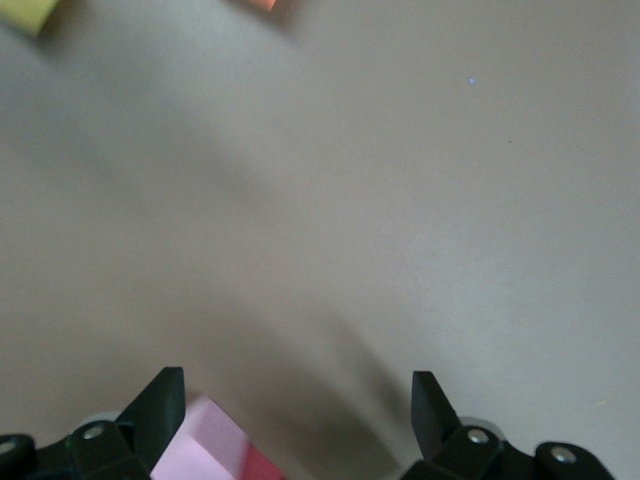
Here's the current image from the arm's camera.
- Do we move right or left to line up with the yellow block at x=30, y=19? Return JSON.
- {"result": "left"}
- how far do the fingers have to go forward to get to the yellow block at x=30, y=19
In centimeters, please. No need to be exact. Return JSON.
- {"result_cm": 16}
